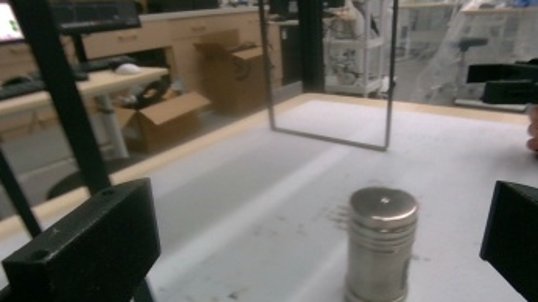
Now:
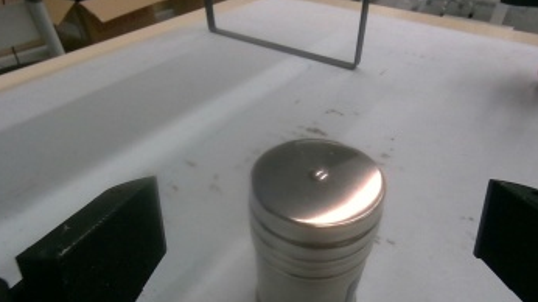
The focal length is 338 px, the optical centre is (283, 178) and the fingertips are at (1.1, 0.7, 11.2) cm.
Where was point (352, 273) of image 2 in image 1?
[404, 252]
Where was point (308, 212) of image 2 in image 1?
[380, 215]
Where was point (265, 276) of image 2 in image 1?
[356, 259]
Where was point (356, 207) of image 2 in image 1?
[404, 213]
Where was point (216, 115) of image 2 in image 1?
[291, 187]
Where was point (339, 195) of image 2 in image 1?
[395, 208]
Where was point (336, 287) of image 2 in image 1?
[396, 260]
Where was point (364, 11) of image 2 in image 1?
[390, 107]
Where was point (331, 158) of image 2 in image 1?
[388, 193]
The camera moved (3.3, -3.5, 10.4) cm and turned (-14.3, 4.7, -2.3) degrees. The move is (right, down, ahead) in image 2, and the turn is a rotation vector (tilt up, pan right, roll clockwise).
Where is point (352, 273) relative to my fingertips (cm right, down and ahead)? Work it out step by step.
Match in image 1: (404, 252)
Lens distortion: small
Without the rotation = (404, 252) rotated by (14.3, -4.7, 2.3) degrees = (370, 170)
Parallax in y = 170 − 273 = -103 px
Pixels from centre = 170 − 178 = -8 px
Depth = (focal length × move down − pixels from centre × move ahead) ÷ parallax = (338 × (-3.5) − (-8) × 10.4) ÷ (-103) = (-1183 − (-83.2)) ÷ (-103) = -1099.8 ÷ (-103) = 10.7 cm
Right of the camera = (x − centre x) × depth ÷ focal length = (352 − 283) × 10.7 ÷ 338 = 2.2 cm
Down from the camera = (y − centre y) × depth ÷ focal length = (273 − 178) × 10.7 ÷ 338 = 3.0 cm
From the fingertips = (right, down, depth) − fingertips = (2.2, 3.0, 10.7) − (1.1, 0.7, 11.2) = (1.1, 2.3, -0.5) cm
Would the fingertips close on that exact spot? no
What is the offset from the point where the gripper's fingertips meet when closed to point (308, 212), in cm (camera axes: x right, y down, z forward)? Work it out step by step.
Match in image 1: (380, 215)
Lens distortion: small
Without the rotation = (380, 215) rotated by (14.3, -4.7, 2.3) degrees = (351, 134)
Parallax in y = 134 − 212 = -78 px
Pixels from centre = 134 − 178 = -44 px
Depth = (focal length × move down − pixels from centre × move ahead) ÷ parallax = (338 × (-3.5) − (-44) × 10.4) ÷ (-78) = (-1183 − (-457.6)) ÷ (-78) = -725.4 ÷ (-78) = 9.3 cm
Right of the camera = (x − centre x) × depth ÷ focal length = (308 − 283) × 9.3 ÷ 338 = 0.7 cm
Down from the camera = (y − centre y) × depth ÷ focal length = (212 − 178) × 9.3 ÷ 338 = 0.9 cm
From the fingertips = (right, down, depth) − fingertips = (0.7, 0.9, 9.3) − (1.1, 0.7, 11.2) = (-0.4, 0.2, -1.9) cm
Would the fingertips close on that exact spot? yes
